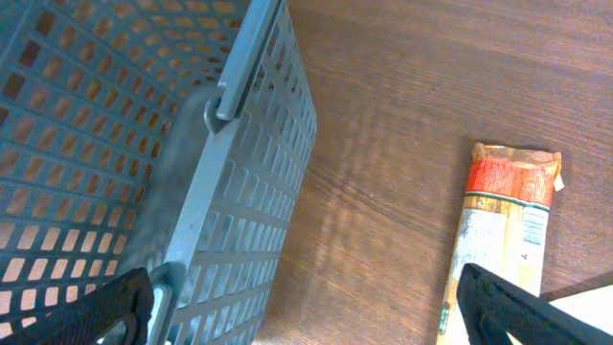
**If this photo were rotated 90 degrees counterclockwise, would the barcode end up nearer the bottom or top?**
top

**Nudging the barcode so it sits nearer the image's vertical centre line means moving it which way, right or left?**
left

